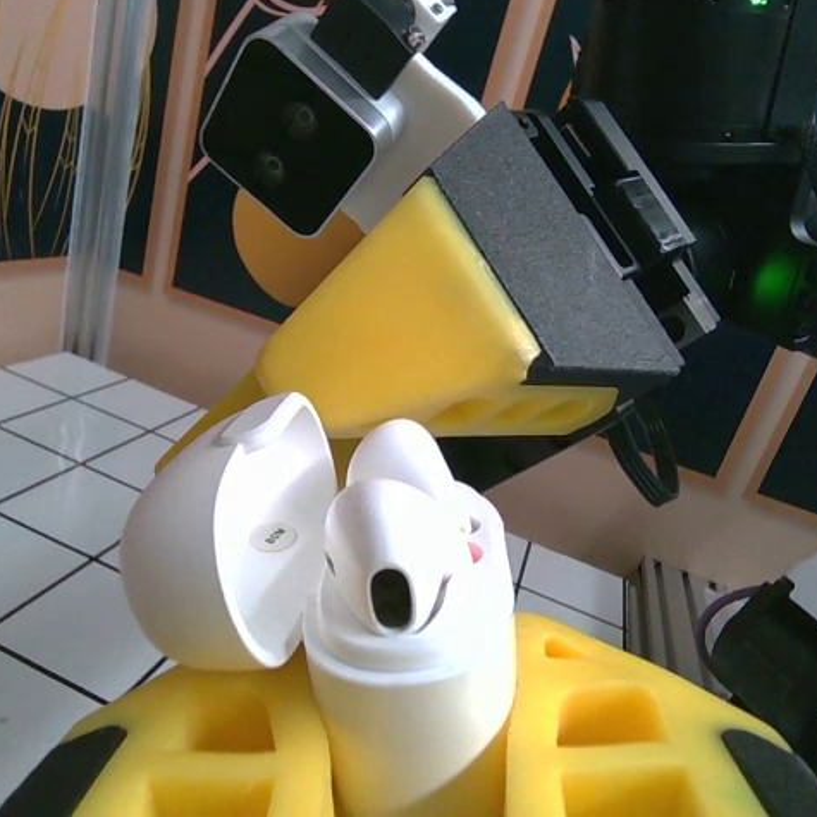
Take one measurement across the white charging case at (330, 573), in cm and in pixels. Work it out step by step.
True span ~ 4.2 cm
Edge pixels: (187, 449), (502, 723)
Span in the image = sqrt((502 - 187)**2 + (723 - 449)**2) = 417 px
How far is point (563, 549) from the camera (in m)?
0.772
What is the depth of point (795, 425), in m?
0.669
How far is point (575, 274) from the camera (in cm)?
11.2
